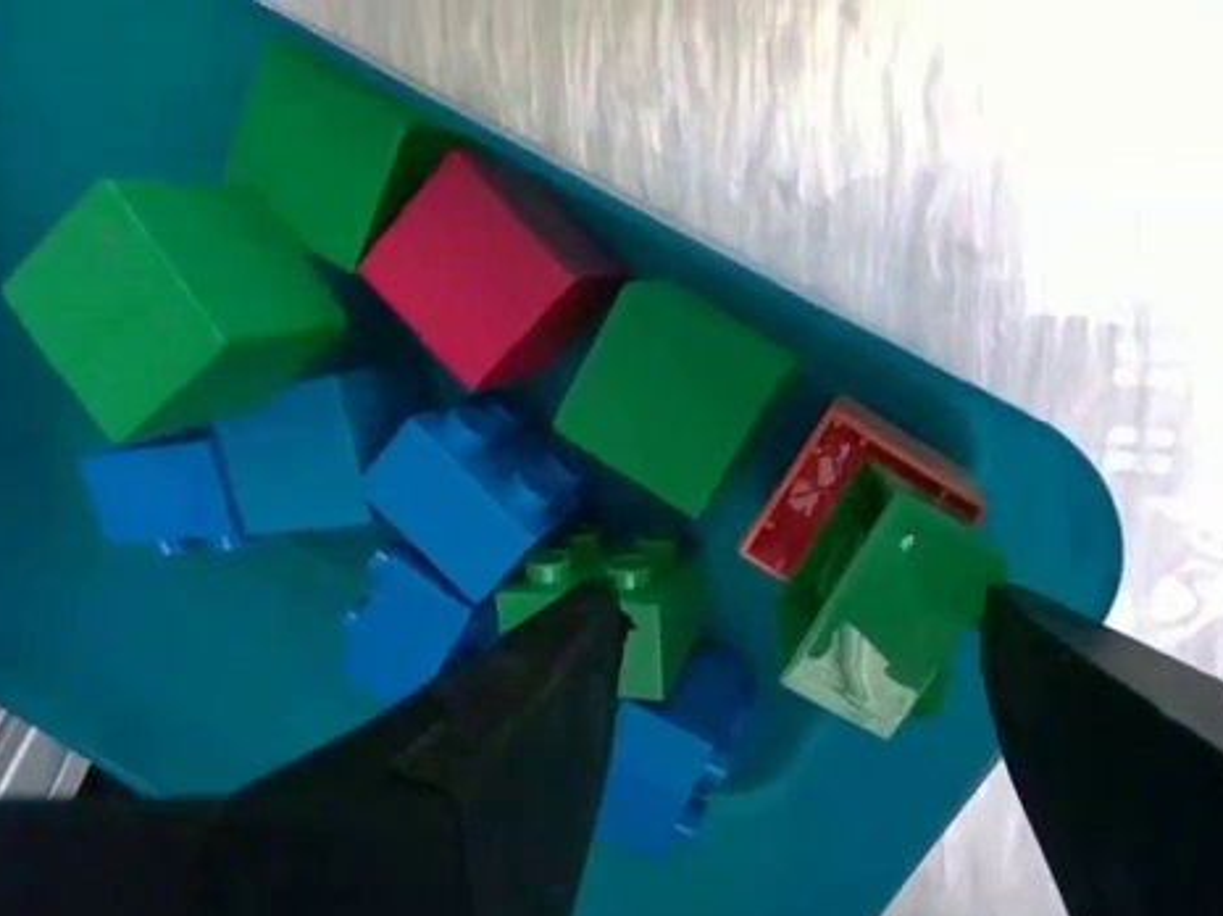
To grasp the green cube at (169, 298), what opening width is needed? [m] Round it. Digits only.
0.04
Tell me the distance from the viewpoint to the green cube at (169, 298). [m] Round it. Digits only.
0.13
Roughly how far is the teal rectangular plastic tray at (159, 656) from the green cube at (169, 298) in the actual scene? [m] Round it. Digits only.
0.09
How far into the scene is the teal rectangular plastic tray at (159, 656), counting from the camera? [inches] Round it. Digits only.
7
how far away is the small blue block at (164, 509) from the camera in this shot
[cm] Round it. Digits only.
17
